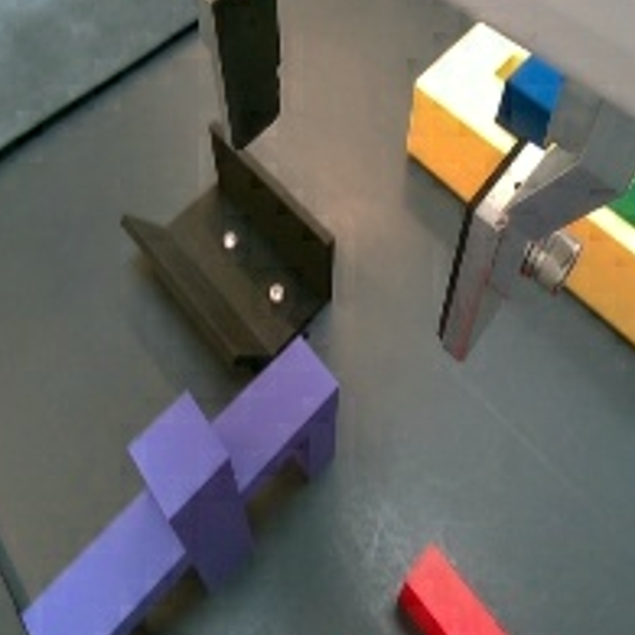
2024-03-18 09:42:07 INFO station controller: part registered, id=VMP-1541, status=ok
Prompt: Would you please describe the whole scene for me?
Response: A dark grey surface holds a black angled holder with two screws, next to a purple piece with a raised block across it. A yellow piece with a blue block is at the upper right, and part of a red block shows at the bottom. Parts of what looks like a gripper reach in from the top and the right.

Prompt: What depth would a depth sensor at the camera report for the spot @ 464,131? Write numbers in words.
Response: thirty-seven centimetres

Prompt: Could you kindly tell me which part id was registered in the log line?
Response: VMP-1541

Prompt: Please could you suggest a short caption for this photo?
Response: Colourful blocks and a black holder beneath a gripper

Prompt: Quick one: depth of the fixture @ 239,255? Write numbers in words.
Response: thirty-seven centimetres

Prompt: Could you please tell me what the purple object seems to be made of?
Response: Plastic, by the look of it

